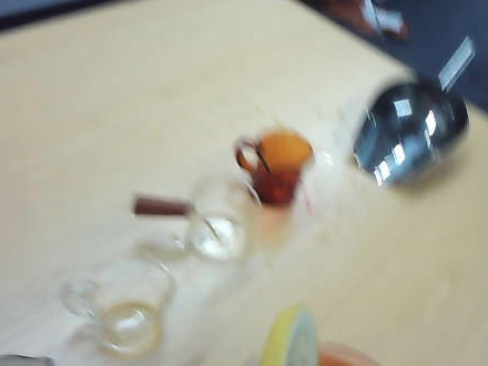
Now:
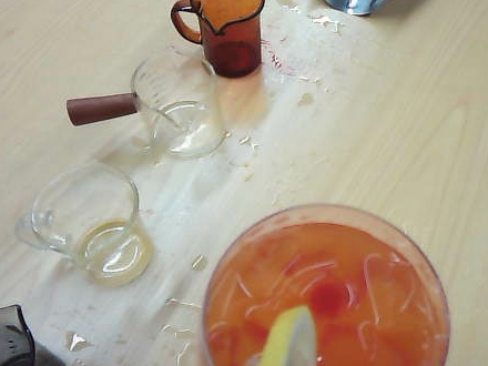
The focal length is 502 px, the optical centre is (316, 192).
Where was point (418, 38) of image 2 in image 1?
[427, 214]
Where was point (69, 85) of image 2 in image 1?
[135, 179]
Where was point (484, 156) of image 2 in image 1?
[463, 331]
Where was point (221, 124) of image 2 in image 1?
[249, 242]
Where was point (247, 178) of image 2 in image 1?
[259, 294]
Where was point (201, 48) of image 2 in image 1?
[250, 177]
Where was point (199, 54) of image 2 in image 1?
[247, 181]
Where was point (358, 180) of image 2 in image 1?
[352, 322]
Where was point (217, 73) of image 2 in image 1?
[260, 202]
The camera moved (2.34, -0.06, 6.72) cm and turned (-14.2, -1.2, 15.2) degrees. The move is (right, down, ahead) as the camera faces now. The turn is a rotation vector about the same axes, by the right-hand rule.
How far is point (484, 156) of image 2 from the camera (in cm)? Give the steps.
Same point in image 1: (463, 331)
Lens distortion: small
Without the rotation = (463, 331) rotated by (14.2, 1.2, -15.2) degrees = (485, 162)
Parallax in y = 162 - 156 = 6 px, too small to triangulate
Depth by eye: about 41.3 cm
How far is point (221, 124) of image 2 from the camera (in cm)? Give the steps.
Same point in image 1: (249, 242)
Lens distortion: small
Without the rotation = (249, 242) rotated by (14.2, 1.2, -15.2) degrees = (258, 133)
Parallax in x = 258 - 221 = 37 px
Pixels from centre = 258 - 316 = -58 px
Depth = (focal length * move right - pixels from centre * move ahead) / parallax = (502 * 2.34 - (-58) * 6.72) / 37 = (1174.68 - (-389.76)) / 37 = 1564.44 / 37 = 42.3 cm
